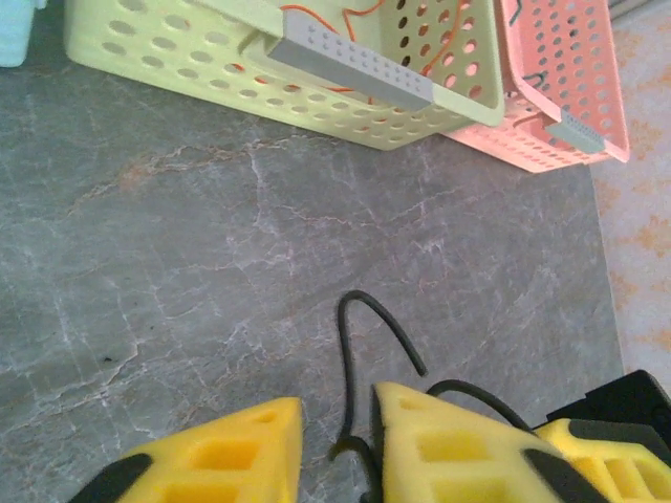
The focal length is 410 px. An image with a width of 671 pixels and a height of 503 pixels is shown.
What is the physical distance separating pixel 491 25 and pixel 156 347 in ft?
0.804

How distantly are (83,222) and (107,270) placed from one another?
0.021m

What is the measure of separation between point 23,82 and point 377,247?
196 millimetres

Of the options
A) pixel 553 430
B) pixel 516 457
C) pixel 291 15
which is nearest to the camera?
pixel 516 457

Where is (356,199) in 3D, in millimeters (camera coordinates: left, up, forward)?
(-17, 34, 262)

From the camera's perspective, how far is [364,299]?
0.832 ft

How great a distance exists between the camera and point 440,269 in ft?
1.004

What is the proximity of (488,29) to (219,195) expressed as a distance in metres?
0.179

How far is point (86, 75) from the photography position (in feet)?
0.569

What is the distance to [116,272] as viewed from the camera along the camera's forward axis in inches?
6.70

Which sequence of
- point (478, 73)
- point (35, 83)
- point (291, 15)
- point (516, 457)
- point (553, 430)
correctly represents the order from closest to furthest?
point (516, 457) → point (553, 430) → point (291, 15) → point (35, 83) → point (478, 73)

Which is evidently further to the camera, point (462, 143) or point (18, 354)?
point (462, 143)

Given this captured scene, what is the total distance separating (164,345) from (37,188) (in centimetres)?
7.9

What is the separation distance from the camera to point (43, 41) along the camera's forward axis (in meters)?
0.165

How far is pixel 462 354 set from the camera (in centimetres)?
30.7

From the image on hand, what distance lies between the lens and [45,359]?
0.151 metres

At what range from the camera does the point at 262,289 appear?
0.211 m

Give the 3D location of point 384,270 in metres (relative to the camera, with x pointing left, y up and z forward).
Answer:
(-0.035, -0.012, 0.268)

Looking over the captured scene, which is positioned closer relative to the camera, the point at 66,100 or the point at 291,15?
the point at 291,15

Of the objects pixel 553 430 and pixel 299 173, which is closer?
pixel 553 430

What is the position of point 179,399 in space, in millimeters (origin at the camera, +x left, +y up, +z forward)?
(65, -64, 178)

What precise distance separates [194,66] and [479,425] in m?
0.170

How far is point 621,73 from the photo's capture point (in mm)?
603
